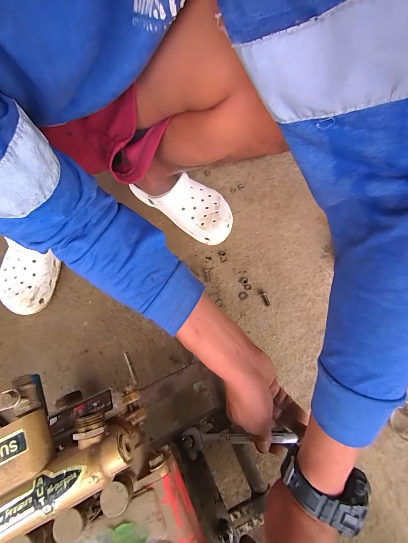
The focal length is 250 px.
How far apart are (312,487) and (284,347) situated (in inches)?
10.24

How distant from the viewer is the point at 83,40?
0.18m

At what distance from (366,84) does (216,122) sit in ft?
0.40

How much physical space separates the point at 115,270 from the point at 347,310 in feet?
0.76

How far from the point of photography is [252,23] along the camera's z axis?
5.62 inches

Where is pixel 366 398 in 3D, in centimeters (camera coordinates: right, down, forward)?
(12.5, 9.9, 19.0)

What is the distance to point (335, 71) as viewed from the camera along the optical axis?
0.13 meters

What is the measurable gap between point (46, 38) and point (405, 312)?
1.008 ft

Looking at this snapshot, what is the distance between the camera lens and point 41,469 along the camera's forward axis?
167 mm

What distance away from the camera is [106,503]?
191 mm

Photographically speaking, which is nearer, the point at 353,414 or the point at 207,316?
the point at 353,414

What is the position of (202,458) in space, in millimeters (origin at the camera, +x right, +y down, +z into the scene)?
(-2, 262, 344)

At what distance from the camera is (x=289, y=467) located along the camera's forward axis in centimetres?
23.6

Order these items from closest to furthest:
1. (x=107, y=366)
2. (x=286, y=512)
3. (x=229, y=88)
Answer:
1. (x=229, y=88)
2. (x=286, y=512)
3. (x=107, y=366)

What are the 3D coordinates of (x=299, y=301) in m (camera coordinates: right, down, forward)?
(0.192, 0.060, 0.494)

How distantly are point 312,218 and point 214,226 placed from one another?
23.5cm

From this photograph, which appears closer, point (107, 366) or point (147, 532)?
point (147, 532)

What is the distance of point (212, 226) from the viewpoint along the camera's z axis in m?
0.51

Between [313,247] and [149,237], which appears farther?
[313,247]

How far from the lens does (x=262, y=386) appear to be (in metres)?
0.29

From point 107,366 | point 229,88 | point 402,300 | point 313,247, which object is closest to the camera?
point 402,300

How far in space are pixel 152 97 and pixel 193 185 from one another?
0.30 meters

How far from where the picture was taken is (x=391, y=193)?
0.527 feet
